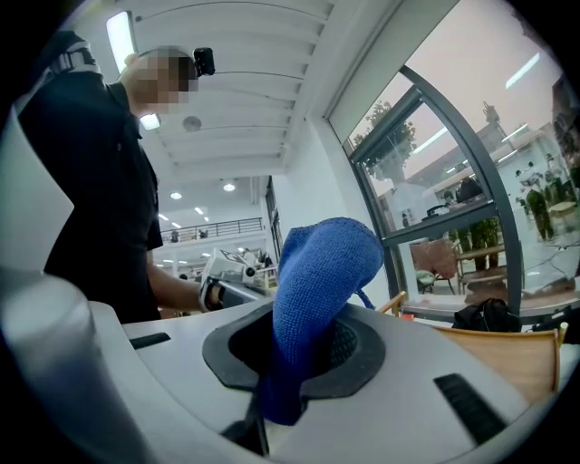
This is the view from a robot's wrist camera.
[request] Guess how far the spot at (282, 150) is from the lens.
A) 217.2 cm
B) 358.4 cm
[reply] A
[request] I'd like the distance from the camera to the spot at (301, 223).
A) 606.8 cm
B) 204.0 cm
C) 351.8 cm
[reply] B
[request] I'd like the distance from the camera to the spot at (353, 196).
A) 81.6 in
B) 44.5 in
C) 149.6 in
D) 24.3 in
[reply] B
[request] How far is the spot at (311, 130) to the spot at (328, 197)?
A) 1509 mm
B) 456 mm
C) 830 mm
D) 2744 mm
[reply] C
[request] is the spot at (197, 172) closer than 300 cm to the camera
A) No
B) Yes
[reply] B
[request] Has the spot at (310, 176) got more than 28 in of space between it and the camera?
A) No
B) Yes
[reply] B
